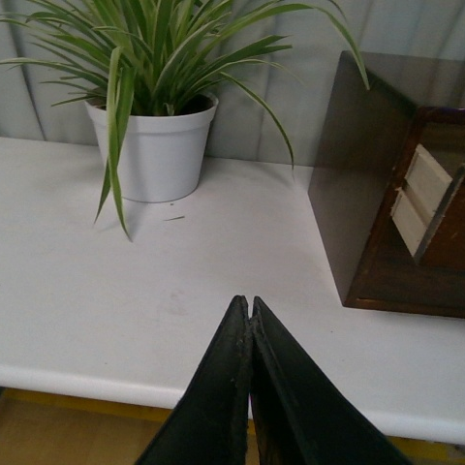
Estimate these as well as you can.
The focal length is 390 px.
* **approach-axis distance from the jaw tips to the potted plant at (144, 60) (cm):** 43.2
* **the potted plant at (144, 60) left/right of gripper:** left
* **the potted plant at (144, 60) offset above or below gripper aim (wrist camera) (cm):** 2.0 up
